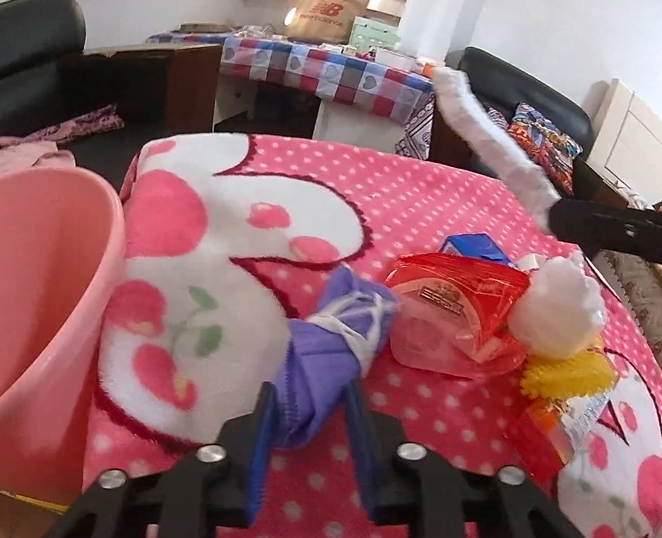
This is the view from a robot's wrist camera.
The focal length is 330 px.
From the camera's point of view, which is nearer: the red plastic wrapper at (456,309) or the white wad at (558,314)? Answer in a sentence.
In the depth comparison of the red plastic wrapper at (456,309) and the white wad at (558,314), the closer one is the white wad.
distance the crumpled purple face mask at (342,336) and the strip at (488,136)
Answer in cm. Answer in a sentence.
Measured point to point, the crumpled purple face mask at (342,336) and the strip at (488,136) are 11.2 centimeters apart.
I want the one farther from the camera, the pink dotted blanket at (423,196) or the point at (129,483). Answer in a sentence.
From the camera's viewpoint, the farther of the pink dotted blanket at (423,196) and the point at (129,483) is the pink dotted blanket at (423,196).
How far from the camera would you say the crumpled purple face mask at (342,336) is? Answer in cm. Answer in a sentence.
The z-distance from the camera to the crumpled purple face mask at (342,336) is 13.8 centimeters.
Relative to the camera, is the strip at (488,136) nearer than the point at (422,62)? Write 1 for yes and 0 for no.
1
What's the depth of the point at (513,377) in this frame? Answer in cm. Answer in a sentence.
Relative to the camera, the point at (513,377) sits at a depth of 18.4 centimeters.
